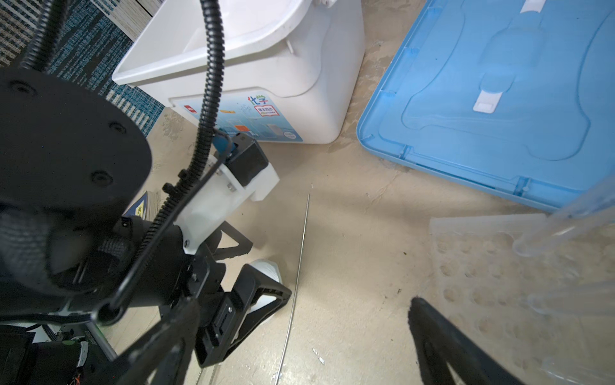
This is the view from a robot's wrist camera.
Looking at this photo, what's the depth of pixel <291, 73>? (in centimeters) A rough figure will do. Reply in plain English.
Seen from the camera, pixel <291, 73> lies at a depth of 20 cm.
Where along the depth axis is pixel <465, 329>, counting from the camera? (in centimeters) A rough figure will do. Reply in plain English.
Seen from the camera, pixel <465, 329> lies at a depth of 18 cm.
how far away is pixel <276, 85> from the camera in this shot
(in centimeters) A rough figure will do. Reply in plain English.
Along the camera's viewing axis, pixel <276, 85> is 22 cm out.
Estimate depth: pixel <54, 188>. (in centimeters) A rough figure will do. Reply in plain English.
The distance between the lens and pixel <54, 188> is 7 cm.
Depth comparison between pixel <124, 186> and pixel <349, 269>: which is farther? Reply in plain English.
Out of pixel <124, 186> and pixel <349, 269>, the one further from the camera is pixel <349, 269>.
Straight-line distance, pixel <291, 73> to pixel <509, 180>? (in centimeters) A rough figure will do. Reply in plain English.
Pixel <509, 180> lies at a distance from pixel <291, 73> of about 22 cm.
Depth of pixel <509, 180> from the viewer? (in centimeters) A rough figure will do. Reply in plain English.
Looking through the camera, pixel <509, 180> is about 20 cm away.
